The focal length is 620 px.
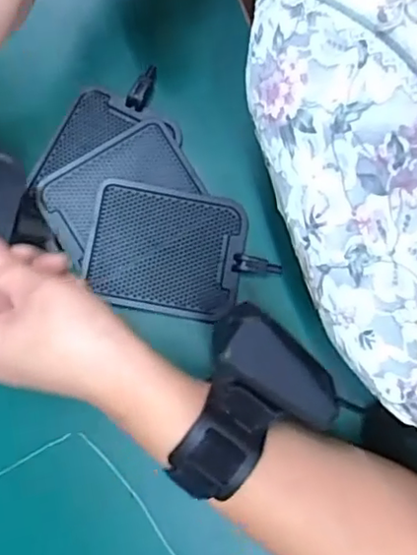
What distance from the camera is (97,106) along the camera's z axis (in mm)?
411

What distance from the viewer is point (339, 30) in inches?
9.42

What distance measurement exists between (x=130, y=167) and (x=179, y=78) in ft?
0.289

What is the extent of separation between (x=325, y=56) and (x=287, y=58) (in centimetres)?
1.8

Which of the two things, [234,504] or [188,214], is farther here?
[188,214]

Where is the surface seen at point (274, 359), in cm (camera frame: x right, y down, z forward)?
(3.1, 3.9, 29.8)

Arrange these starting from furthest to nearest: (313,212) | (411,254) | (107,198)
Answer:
(107,198), (313,212), (411,254)

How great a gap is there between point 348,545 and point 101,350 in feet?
0.481

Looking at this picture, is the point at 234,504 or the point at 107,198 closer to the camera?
the point at 234,504

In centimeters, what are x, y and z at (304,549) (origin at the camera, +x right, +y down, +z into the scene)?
(4.4, 12.7, 29.9)

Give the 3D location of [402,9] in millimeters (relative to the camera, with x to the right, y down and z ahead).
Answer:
(69, -96, 222)

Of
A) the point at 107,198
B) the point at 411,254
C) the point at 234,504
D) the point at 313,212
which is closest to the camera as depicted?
the point at 411,254

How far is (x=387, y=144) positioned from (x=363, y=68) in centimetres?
3.3

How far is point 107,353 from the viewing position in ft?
0.946

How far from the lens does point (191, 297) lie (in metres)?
0.397

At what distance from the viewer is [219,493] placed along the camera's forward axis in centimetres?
29.6

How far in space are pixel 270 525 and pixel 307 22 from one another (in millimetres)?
227

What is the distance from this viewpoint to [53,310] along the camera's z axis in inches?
11.34

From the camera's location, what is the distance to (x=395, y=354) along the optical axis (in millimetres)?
250

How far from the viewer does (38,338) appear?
0.933 feet

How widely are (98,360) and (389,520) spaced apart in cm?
15.7

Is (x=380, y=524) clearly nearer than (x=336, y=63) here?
No

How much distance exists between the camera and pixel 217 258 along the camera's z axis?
0.400 meters
